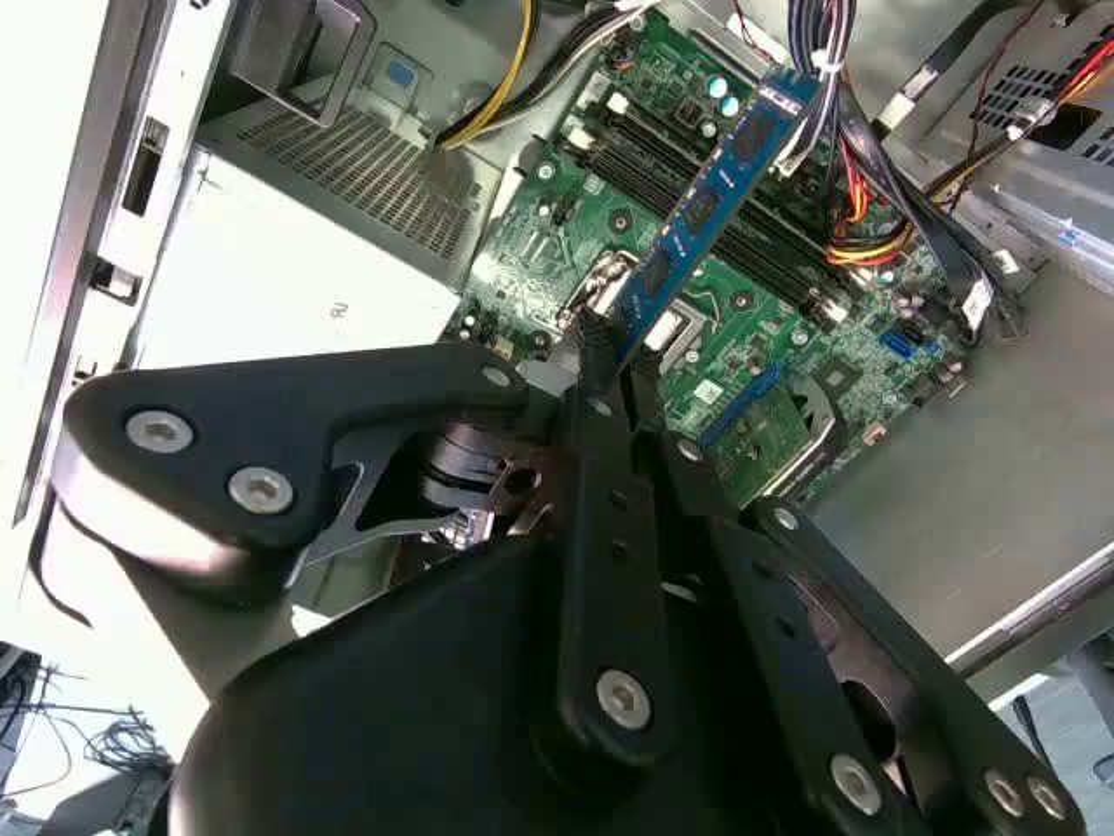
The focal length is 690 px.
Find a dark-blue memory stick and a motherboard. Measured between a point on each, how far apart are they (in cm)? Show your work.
Dark-blue memory stick: pixel (775, 108), depth ≈ 13.8 cm
Motherboard: pixel (794, 356), depth ≈ 36.6 cm
Difference in the image plane ≈ 8.8 cm
Depth difference = 36.6 - 13.8 = 22.8 cm
Total distance = √(difference in the image plane² + depth difference²) = √(8.8² + 22.8²) = 24.4 cm
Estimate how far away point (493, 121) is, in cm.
29.8
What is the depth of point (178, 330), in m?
0.210
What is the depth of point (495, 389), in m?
0.113
